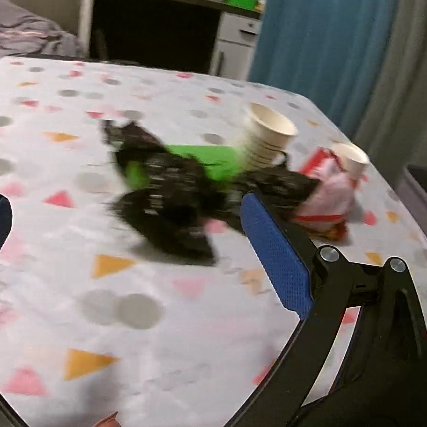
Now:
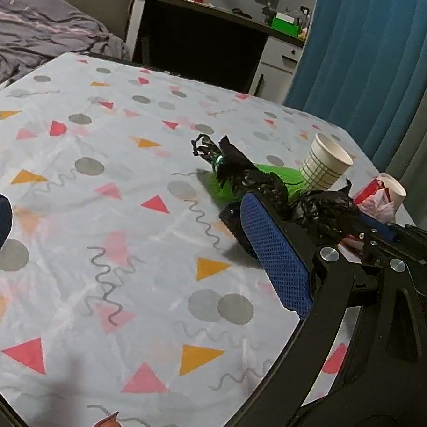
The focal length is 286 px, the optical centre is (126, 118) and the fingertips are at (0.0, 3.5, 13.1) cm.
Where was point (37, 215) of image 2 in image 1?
out of view
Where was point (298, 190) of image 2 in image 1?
[226, 170]
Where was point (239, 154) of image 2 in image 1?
[146, 138]
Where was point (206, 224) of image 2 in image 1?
[113, 217]
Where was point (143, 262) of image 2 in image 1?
[36, 260]
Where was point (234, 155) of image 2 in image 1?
[137, 139]
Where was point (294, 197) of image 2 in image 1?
[224, 179]
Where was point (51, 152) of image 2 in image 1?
out of view
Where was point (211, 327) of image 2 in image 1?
[105, 331]
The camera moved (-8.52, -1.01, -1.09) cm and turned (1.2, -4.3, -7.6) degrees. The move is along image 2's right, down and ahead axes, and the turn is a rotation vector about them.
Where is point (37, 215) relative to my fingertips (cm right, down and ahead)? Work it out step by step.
In image 1: out of view, so can't triangulate
Depth by eye ≈ 23.2 cm
Right of the camera ≈ -7.8 cm
Down from the camera ≈ 8.5 cm
From the fingertips = (right, down, depth) − fingertips = (-7.8, 8.5, 23.2) − (0.0, 3.5, 13.1) = (-7.8, 5.0, 10.1) cm
Would closing now pinch that exact spot? no
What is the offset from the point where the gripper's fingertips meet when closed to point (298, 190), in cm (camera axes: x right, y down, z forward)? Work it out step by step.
In image 1: (226, 170)
Lens distortion: too large to triangulate
Depth by eye ≈ 28.6 cm
Right of the camera ≈ 20.3 cm
Down from the camera ≈ 8.5 cm
From the fingertips = (right, down, depth) − fingertips = (20.3, 8.5, 28.6) − (0.0, 3.5, 13.1) = (20.3, 5.0, 15.5) cm
Would closing now pinch that exact spot? no
